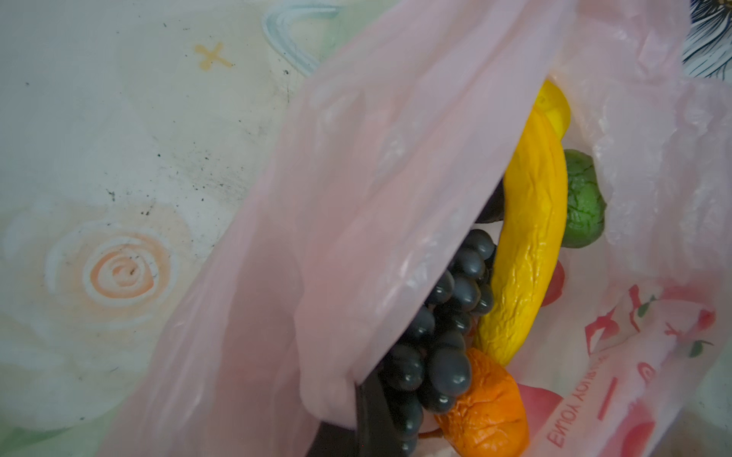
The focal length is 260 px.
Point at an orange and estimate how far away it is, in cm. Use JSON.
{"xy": [484, 427], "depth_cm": 12.1}
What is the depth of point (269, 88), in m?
0.181
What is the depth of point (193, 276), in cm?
14.0
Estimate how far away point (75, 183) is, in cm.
13.2
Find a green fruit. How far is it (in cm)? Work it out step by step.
Pixel: (585, 203)
Opposite edges: (583, 246), (586, 154)
Apparent size = √((586 - 583)² + (246 - 154)²) = 92 px
Physical size ≈ 6.1 cm
Depth = focal length · physical size / apparent size = 260 · 6.1 / 92 = 17.2 cm
